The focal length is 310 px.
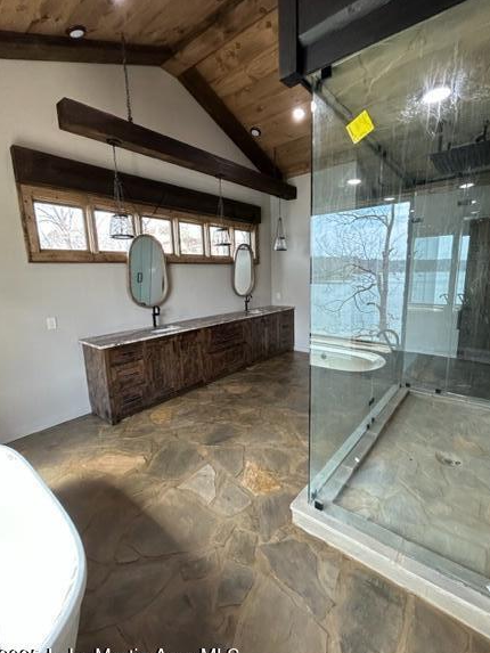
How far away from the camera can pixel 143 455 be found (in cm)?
256

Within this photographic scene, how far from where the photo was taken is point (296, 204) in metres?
5.17

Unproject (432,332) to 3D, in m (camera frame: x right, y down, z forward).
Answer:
(2.38, 0.07, 3.82)

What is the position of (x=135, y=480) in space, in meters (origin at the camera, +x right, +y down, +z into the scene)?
(-0.80, 1.12, 2.26)

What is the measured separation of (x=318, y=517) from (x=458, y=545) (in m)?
0.71

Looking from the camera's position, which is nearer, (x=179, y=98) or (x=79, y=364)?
(x=79, y=364)

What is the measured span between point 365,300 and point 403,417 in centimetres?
127

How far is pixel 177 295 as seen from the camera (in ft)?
13.3

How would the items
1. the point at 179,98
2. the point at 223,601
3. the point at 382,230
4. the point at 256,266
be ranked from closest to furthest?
the point at 223,601
the point at 382,230
the point at 179,98
the point at 256,266

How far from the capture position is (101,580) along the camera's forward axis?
1557mm

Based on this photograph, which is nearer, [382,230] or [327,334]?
[327,334]

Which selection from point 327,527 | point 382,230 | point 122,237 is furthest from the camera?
point 122,237

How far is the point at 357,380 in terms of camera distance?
2458 mm

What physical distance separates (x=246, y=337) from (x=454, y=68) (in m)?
3.44

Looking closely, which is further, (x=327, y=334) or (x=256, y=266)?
(x=256, y=266)

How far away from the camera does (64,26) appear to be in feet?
8.19

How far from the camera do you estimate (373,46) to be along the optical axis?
133 cm

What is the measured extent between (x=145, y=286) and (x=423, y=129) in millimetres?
3192

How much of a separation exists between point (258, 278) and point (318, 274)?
3.50 m

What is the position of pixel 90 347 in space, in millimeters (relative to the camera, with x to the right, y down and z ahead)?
(-1525, 202, 3079)

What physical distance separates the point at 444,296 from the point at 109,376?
3.89 metres

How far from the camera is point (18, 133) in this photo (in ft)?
8.80

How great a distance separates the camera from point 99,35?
2.77 metres
